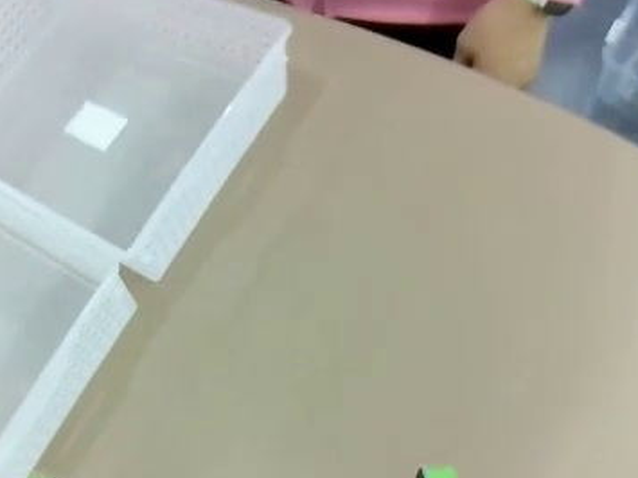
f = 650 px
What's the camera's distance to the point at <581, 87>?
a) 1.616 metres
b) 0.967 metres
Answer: a) 1.616 metres
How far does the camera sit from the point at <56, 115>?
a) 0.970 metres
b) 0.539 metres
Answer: b) 0.539 metres
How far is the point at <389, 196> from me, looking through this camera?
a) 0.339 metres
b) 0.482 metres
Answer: b) 0.482 metres
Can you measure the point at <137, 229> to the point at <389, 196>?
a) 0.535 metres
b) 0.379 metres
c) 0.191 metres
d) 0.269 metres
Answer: c) 0.191 metres
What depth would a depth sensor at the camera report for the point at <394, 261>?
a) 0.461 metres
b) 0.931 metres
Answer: a) 0.461 metres
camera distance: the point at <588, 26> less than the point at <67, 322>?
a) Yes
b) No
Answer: b) No
